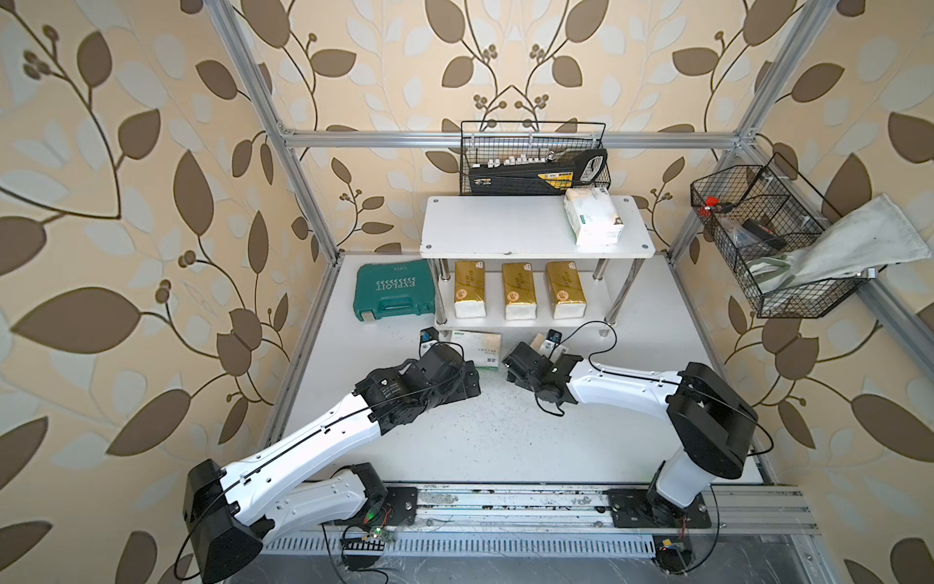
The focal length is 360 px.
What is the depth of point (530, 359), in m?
0.697
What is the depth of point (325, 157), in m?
0.998
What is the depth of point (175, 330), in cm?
64.4
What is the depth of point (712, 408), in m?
0.498
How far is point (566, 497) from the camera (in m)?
0.772
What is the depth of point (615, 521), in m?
0.735
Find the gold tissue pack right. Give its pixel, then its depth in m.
(567, 298), 0.935 m
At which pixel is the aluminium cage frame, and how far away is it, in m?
(297, 146), 0.966 m
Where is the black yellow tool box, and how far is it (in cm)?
(548, 173), 81.9 cm
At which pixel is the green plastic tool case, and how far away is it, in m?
(396, 288), 1.070 m
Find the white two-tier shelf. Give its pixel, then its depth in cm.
(497, 231), 79.6 cm
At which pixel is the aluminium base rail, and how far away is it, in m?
(450, 520), 0.740 m
